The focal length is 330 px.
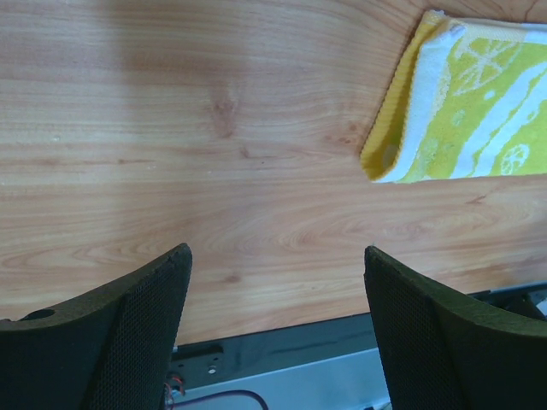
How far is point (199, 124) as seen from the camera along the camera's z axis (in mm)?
201

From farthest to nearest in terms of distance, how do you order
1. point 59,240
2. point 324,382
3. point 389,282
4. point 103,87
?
point 324,382 > point 59,240 > point 103,87 > point 389,282

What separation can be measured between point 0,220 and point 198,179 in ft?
0.409

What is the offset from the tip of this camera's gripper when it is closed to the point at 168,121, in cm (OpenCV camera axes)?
(-6.3, -7.1, 4.5)

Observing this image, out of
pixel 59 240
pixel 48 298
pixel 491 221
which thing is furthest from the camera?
pixel 491 221

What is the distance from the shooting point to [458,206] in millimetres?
343

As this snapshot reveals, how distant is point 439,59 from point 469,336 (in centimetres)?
18.6

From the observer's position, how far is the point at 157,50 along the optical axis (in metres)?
0.167

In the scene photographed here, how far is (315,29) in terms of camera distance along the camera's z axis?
182 mm

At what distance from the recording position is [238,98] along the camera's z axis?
0.196 meters

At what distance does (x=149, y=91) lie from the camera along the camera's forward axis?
0.589ft

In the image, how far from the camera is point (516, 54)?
0.729 ft

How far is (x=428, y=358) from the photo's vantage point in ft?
0.274

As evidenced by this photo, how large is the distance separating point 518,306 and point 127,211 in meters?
0.633

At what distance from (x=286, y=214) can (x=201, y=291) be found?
0.117 m

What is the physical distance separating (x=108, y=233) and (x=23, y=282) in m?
0.079

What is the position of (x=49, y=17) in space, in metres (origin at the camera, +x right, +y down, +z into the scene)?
(-0.102, -0.084, 0.146)

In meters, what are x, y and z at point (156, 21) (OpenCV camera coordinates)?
(-0.059, -0.089, 0.158)

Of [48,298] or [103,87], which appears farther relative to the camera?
[48,298]

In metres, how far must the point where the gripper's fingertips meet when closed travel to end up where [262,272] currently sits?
0.182

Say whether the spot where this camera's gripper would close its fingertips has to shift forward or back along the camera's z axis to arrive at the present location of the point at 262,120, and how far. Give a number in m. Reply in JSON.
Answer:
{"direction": "forward", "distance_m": 0.062}

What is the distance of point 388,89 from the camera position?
0.220 metres

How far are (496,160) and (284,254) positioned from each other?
0.208 m

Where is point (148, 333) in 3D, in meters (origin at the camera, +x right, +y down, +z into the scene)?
(-0.039, 0.038, 0.099)

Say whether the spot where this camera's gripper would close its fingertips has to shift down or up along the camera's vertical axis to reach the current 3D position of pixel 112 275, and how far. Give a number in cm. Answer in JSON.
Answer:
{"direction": "down", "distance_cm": 3.5}

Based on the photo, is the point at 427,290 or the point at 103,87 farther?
the point at 103,87
